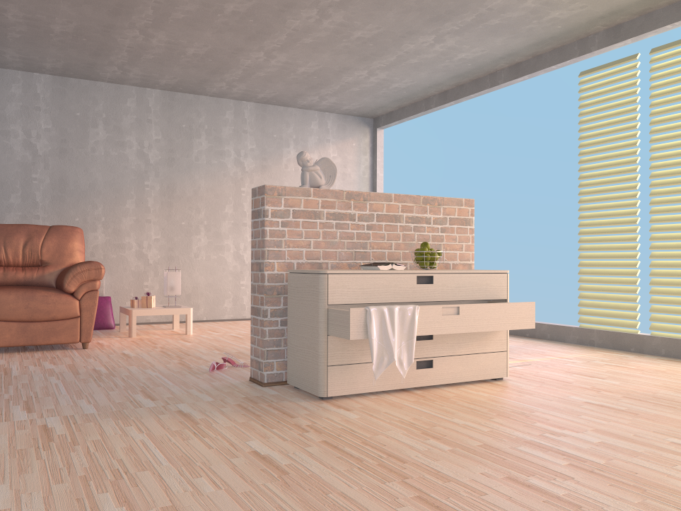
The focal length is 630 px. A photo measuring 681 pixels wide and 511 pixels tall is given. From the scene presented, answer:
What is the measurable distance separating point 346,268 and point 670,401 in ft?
5.72

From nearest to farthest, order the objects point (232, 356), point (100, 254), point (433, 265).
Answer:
point (433, 265) < point (232, 356) < point (100, 254)

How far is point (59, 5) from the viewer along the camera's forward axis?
4474 mm

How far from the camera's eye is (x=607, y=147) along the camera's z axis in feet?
16.0

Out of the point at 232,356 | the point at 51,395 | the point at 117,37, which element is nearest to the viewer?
the point at 51,395

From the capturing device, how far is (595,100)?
498 centimetres

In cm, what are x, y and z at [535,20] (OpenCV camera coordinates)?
(146, -176, 468)

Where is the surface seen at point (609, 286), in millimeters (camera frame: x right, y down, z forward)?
(2088, 241, 4844)

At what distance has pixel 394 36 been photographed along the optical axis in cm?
503

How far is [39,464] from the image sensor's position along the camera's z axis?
2.00 meters

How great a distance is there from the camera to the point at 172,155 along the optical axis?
6696 mm

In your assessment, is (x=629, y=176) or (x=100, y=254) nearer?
(x=629, y=176)

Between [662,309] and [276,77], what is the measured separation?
4.01 m

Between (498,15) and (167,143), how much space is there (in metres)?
3.69

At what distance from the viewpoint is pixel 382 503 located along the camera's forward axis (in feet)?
5.52

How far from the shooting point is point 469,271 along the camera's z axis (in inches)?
132

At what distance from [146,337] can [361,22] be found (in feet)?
10.3

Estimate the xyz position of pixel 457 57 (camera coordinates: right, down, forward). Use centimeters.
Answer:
(104, -175, 553)

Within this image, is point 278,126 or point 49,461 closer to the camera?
point 49,461

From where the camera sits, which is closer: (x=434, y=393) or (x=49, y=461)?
(x=49, y=461)

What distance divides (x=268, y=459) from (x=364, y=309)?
920 mm

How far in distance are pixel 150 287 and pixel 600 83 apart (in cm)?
467

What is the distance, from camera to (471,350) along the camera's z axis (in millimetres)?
3349
